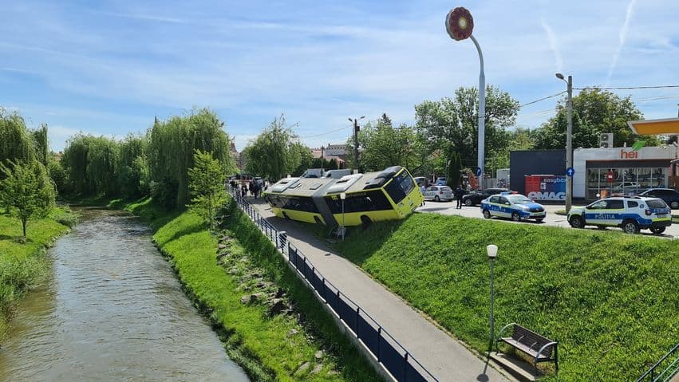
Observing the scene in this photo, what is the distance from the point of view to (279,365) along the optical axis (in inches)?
549

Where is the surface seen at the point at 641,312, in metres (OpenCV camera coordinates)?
(7.35, 2.95, 10.87)

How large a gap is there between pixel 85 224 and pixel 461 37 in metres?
38.3

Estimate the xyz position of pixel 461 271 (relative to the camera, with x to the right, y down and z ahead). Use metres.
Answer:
(4.41, 2.91, 16.17)

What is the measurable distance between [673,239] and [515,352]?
6.23 meters

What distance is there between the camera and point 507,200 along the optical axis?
23.5m

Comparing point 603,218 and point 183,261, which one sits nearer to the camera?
point 603,218

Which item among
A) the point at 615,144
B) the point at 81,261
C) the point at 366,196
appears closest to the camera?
the point at 366,196

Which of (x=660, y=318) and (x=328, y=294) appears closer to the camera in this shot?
(x=660, y=318)

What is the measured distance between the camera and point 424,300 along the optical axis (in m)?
15.3

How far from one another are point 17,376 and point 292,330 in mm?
8605

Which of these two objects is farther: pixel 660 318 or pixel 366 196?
pixel 366 196

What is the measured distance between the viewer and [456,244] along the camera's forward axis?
1820 centimetres

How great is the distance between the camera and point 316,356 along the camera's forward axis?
45.0 feet

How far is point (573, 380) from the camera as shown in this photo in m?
9.66

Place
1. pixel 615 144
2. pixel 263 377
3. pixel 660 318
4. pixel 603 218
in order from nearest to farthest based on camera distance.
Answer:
pixel 660 318 < pixel 263 377 < pixel 603 218 < pixel 615 144

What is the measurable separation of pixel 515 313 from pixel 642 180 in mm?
31894

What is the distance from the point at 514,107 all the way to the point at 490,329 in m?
55.9

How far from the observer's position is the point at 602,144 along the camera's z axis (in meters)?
40.4

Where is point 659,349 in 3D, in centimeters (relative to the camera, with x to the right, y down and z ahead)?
(690, 342, 964)

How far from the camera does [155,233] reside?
125ft

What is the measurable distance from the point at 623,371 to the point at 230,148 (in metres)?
37.0

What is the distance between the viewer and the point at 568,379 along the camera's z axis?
31.8 feet
